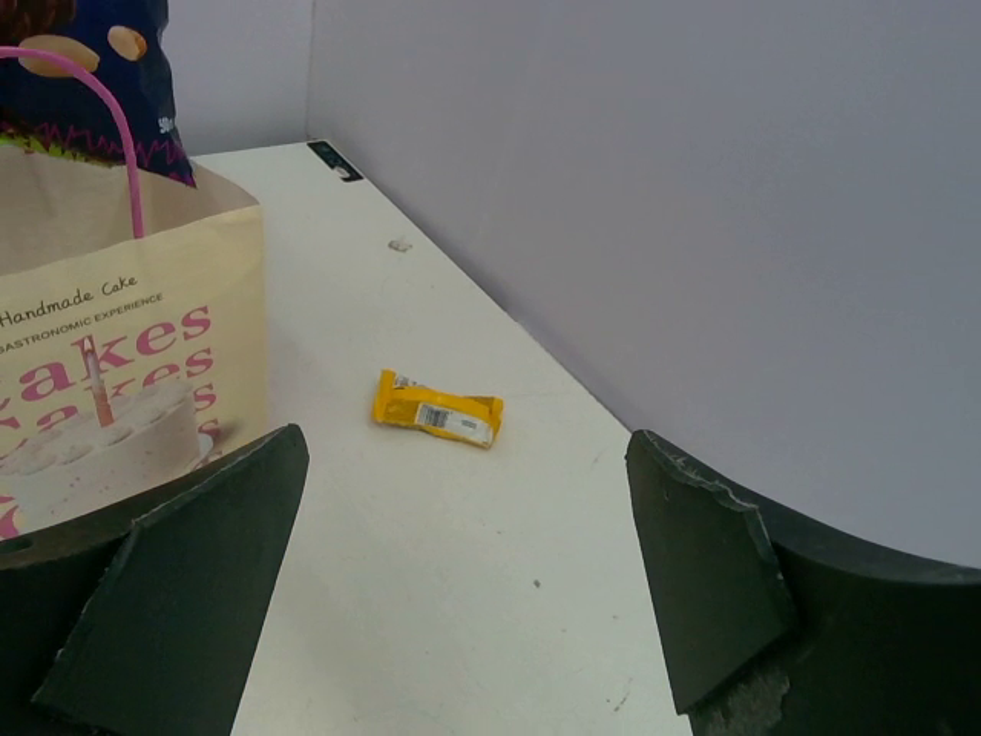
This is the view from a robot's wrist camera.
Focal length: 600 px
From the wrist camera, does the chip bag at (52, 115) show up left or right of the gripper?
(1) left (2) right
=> 1
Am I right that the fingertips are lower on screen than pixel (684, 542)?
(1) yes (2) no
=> 2
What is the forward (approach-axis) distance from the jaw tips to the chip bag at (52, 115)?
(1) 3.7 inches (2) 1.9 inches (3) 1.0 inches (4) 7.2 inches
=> 4
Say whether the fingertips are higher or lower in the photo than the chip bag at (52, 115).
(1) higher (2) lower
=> 2
